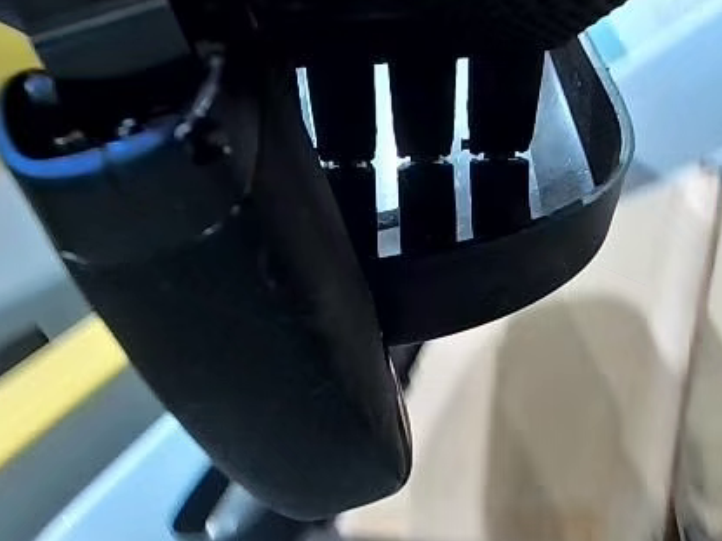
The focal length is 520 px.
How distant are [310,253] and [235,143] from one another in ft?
0.06

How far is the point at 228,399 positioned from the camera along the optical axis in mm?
73

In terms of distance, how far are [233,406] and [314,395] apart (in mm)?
11

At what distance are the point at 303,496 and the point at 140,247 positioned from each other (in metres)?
0.06

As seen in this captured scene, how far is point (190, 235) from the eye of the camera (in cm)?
5.7

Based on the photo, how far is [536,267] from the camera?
93 mm

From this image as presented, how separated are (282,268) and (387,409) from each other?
0.04 metres

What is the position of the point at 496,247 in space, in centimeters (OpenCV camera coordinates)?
(2.3, -0.4, 8.9)

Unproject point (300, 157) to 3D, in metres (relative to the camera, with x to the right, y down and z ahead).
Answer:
(-0.007, -0.014, 0.063)

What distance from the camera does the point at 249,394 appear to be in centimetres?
7.3

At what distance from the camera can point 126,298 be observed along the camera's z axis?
0.204 ft

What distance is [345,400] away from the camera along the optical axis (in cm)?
7.7

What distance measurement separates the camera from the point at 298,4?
55mm

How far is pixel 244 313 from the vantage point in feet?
0.21

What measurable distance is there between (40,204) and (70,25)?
0.061ft

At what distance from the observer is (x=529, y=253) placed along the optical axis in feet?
0.30

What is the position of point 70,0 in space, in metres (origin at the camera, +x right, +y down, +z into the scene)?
(-0.029, -0.027, 0.052)

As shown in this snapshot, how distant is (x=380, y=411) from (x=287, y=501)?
0.03 m
